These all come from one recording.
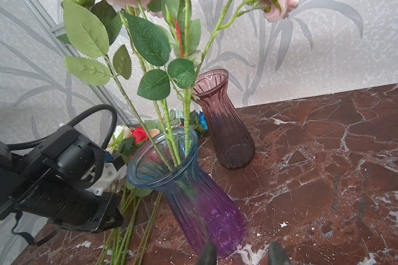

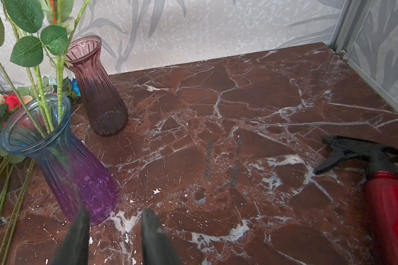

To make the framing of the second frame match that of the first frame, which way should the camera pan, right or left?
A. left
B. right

A

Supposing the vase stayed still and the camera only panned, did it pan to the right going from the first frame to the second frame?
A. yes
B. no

A

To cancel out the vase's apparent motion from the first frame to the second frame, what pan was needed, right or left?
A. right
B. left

B

